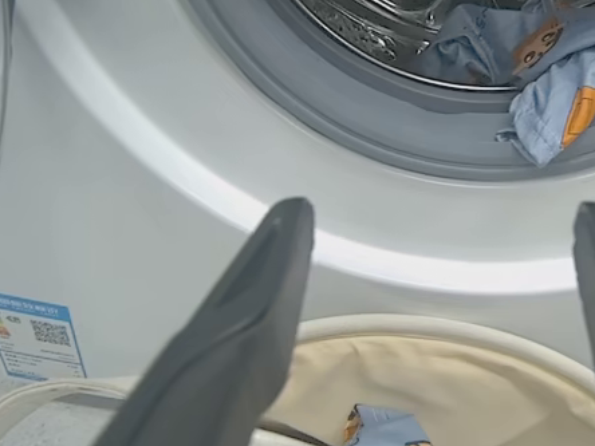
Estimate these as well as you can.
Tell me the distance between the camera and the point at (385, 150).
15.5 in.
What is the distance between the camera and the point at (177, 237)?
18.0 in.
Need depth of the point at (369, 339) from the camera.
18.1 in.
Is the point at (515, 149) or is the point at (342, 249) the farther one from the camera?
The point at (342, 249).
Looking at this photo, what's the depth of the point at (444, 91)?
16.5 in.
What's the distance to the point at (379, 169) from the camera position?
16.0 in.
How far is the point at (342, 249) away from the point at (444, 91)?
4.9 in.
